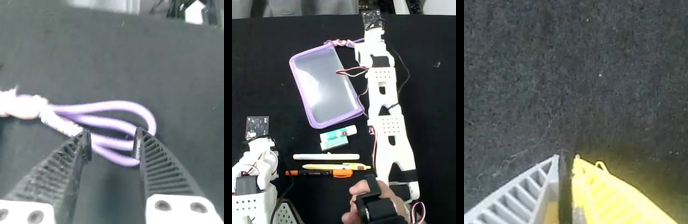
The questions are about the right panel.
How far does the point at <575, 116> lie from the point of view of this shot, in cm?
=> The distance from the camera to the point at <575, 116> is 13.9 cm.
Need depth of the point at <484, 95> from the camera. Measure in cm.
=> The point at <484, 95> sits 14.2 cm from the camera.
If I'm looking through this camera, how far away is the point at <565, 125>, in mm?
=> Relative to the camera, the point at <565, 125> sits at a depth of 139 mm.
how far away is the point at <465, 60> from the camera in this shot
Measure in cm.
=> The z-distance from the camera to the point at <465, 60> is 14.3 cm.
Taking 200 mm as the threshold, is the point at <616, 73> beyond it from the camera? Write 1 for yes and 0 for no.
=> 0
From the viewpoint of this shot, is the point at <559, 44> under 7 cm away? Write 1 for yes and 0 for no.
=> 0
